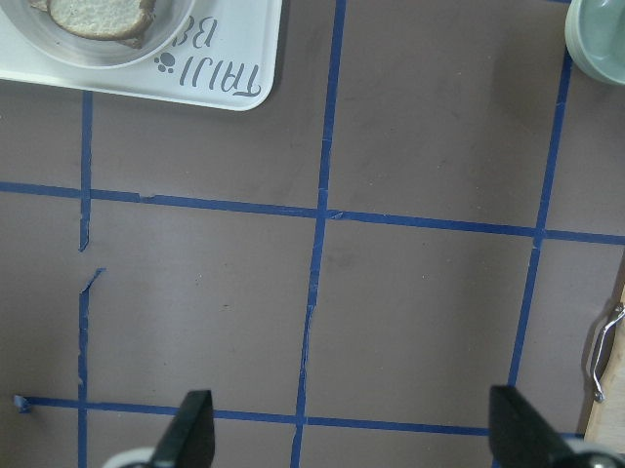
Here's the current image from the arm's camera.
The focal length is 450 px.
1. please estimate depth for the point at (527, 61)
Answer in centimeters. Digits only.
46.7
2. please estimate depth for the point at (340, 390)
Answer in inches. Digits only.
20.4
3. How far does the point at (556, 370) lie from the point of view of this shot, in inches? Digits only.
20.6
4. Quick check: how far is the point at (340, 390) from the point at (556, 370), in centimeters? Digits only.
25.1
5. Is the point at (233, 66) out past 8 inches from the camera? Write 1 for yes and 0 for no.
1
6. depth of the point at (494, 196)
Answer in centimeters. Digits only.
48.8
